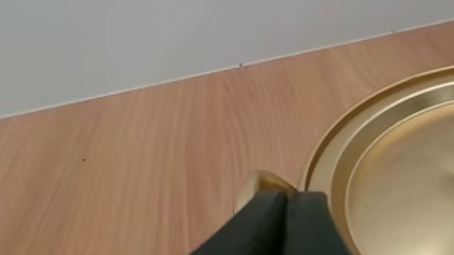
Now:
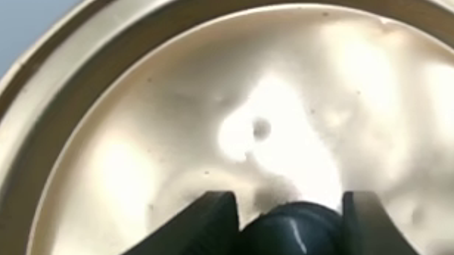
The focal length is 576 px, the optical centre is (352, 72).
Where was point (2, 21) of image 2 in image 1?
out of view
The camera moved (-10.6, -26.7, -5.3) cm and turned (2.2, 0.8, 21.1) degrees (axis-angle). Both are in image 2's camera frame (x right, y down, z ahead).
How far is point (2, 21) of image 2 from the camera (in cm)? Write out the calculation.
Same point in image 1: out of view, so can't triangulate
Depth by eye ≈ 29.8 cm
